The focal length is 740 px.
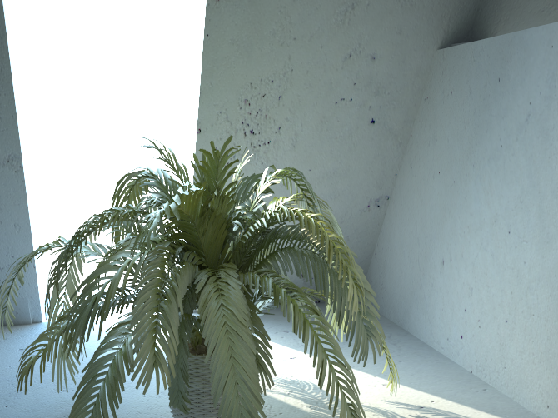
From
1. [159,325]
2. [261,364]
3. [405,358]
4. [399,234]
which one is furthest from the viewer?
[399,234]

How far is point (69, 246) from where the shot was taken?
1998 millimetres

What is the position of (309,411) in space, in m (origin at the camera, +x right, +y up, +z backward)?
(0.10, -0.66, -2.39)

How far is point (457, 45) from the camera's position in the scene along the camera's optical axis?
2.77 metres

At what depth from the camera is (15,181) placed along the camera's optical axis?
2.98 meters

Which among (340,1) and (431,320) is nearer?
(340,1)

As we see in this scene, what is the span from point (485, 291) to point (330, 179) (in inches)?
37.7

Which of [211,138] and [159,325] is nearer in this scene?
[159,325]

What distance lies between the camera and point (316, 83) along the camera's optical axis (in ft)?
9.63

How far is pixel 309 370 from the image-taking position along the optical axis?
110 inches

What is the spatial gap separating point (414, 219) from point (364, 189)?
0.30m

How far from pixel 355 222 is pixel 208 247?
1.53 metres

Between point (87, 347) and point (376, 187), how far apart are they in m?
1.45

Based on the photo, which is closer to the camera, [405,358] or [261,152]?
[405,358]

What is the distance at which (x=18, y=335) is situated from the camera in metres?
3.35

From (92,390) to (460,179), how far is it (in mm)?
1636

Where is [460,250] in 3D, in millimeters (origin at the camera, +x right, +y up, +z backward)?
(696, -158, -2789)

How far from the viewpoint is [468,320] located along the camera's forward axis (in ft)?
9.01

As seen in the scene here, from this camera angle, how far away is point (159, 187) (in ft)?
7.33

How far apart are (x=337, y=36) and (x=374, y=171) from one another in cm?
74

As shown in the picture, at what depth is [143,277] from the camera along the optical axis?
6.03 ft

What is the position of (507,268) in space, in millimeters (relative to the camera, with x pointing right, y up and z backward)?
(775, -202, -2463)

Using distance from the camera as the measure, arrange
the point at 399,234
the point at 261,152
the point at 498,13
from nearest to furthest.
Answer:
the point at 498,13 < the point at 261,152 < the point at 399,234
